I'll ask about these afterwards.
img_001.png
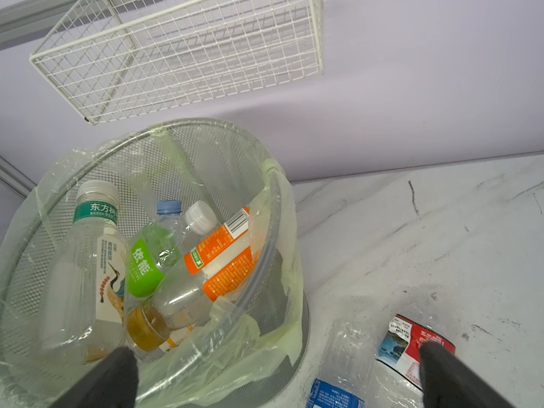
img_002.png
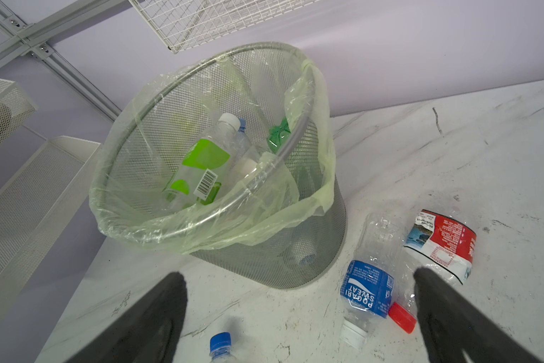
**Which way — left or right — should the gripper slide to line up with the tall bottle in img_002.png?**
right

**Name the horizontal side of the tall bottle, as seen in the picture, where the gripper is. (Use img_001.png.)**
right

